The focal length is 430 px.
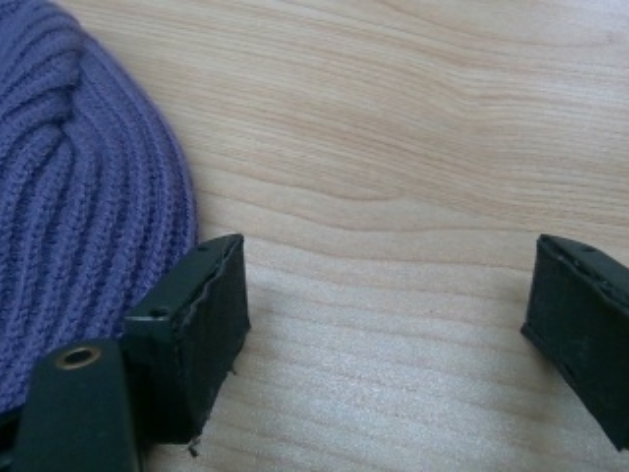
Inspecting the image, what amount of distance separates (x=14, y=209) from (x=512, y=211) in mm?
125

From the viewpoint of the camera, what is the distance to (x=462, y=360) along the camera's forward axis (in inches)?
3.80

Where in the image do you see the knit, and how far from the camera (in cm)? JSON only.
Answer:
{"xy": [36, 177], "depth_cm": 11.4}

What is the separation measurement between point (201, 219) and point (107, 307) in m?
0.038

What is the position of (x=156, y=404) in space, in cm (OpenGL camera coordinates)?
(-2.4, -2.5, -6.7)

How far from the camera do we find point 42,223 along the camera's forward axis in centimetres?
10.0

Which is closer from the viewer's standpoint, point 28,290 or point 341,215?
point 28,290

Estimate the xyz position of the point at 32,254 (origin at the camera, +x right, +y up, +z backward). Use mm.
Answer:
(-61, -4, -97)

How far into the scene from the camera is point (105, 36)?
16.7 centimetres

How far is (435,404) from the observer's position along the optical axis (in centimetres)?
9.3

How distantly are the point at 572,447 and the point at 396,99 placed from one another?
0.355 ft

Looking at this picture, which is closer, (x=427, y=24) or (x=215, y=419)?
(x=215, y=419)

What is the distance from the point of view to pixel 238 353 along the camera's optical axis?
3.92 inches

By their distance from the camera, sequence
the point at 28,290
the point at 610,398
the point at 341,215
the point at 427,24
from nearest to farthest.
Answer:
the point at 610,398
the point at 28,290
the point at 341,215
the point at 427,24

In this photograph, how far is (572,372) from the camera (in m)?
0.072

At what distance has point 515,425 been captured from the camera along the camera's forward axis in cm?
8.9

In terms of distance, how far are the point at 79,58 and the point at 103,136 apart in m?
0.035

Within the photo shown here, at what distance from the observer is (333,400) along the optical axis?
95 millimetres
